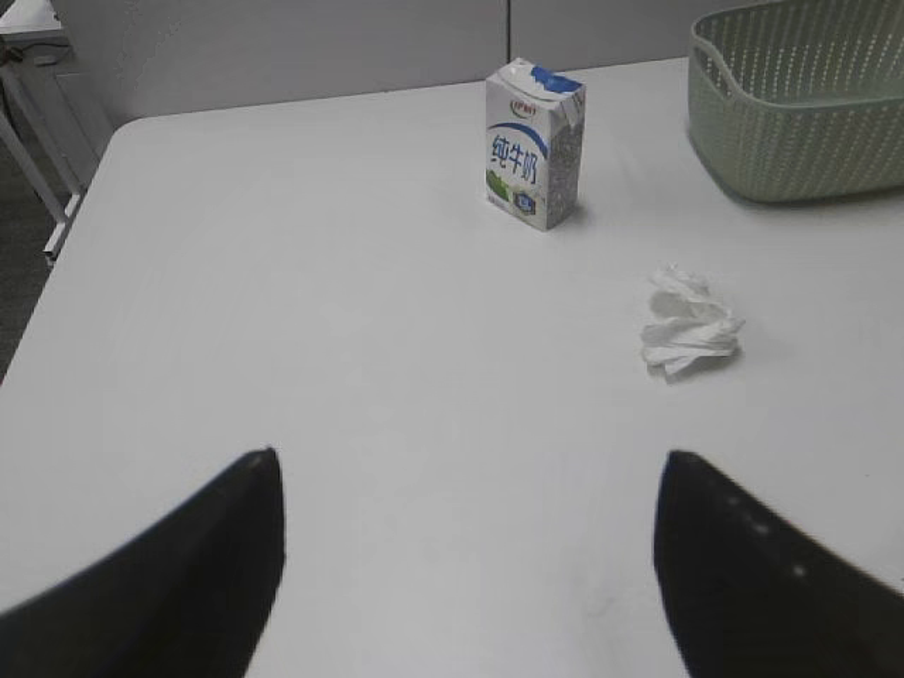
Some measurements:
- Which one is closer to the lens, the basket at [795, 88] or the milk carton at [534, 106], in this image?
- The milk carton
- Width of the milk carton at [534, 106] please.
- 0.068 m
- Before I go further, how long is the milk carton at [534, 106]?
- 0.111 m
